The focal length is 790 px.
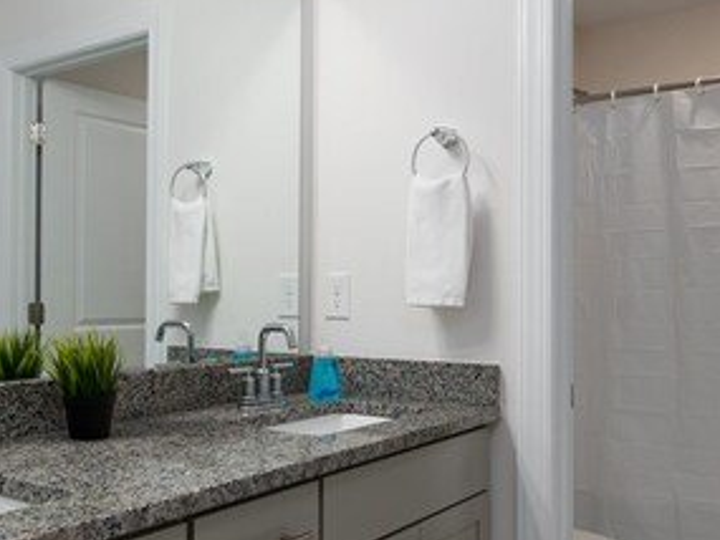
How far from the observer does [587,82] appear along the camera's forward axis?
3555 mm

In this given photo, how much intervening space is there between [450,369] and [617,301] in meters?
1.22

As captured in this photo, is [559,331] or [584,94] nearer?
[559,331]

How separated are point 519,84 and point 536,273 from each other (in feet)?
1.45

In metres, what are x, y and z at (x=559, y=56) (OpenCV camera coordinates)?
(0.45, -0.48, 1.86)

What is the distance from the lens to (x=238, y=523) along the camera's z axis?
114cm

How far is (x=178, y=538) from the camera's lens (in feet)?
3.41

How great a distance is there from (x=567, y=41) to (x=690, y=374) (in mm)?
1431

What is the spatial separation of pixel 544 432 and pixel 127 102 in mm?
1218

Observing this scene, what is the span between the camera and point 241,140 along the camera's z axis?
211 cm

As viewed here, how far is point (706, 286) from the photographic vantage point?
9.09 feet

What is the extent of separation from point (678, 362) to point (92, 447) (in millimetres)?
2135

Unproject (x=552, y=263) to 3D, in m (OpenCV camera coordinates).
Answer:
(0.43, -0.01, 1.82)

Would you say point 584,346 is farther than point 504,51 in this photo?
Yes

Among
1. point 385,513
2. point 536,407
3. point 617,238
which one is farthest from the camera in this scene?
point 617,238

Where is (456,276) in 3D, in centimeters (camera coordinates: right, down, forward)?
(22, 2, 187)

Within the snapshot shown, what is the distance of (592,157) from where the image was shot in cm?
303

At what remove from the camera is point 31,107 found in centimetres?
156

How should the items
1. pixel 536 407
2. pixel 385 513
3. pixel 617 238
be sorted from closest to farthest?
pixel 385 513 < pixel 536 407 < pixel 617 238

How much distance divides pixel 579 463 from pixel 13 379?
2.19m

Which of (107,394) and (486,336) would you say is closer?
(107,394)

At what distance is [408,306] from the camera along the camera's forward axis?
205 cm

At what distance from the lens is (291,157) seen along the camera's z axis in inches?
86.2
